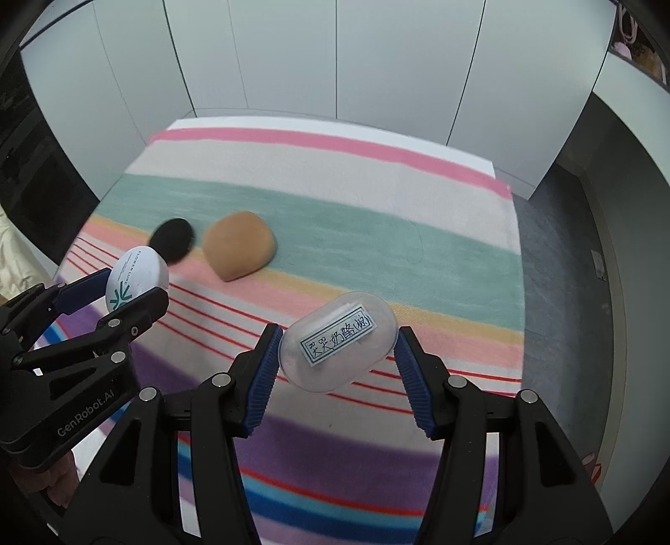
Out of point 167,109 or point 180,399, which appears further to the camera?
point 167,109

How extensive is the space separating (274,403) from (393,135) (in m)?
0.333

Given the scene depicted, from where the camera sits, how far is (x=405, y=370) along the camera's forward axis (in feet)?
0.315

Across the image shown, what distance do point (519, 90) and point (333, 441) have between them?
1015mm

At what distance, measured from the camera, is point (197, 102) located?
109.8 cm

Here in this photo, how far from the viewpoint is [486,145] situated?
2.613 ft

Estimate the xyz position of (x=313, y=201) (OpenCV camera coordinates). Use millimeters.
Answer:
(-23, -62, 250)

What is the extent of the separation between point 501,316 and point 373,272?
0.404 ft

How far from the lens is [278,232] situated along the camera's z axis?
232 mm

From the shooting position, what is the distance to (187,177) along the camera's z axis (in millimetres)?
275

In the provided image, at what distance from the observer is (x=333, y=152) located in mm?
289

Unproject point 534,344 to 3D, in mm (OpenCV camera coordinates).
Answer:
(619, 252, 600)

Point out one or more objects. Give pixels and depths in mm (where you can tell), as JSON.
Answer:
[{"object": "clear oval plastic case", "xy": [338, 342]}, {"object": "compact", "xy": [136, 279], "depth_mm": 134}]

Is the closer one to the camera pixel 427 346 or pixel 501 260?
pixel 427 346

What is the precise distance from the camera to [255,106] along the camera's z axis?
1045 mm

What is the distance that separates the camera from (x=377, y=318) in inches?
4.46

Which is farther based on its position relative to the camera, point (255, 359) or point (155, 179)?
point (155, 179)

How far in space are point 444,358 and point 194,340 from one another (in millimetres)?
200
